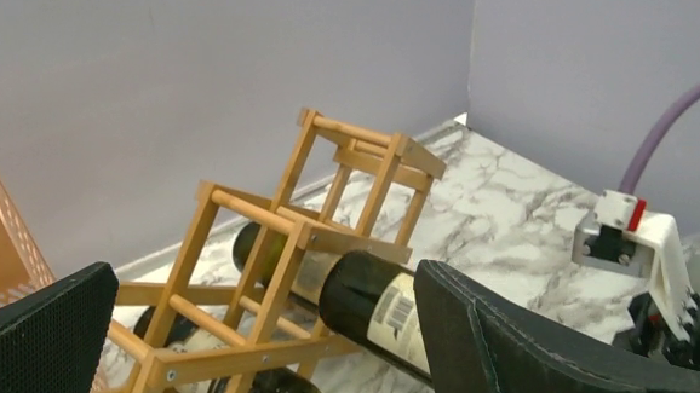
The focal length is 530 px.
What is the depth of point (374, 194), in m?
0.50
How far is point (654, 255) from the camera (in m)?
0.27
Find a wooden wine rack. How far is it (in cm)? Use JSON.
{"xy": [392, 157], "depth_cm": 49.6}
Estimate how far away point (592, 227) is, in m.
0.29
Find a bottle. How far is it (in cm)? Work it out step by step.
Position in the image: (357, 284)
Edge pixels: (356, 341), (400, 265)
Span in the image = sqrt((400 - 356)**2 + (341 - 265)**2) = 88 px
Physical span ~ 6.9 cm
Depth = focal length * physical span / span in the image = 530 * 6.9 / 88 = 41.6 cm
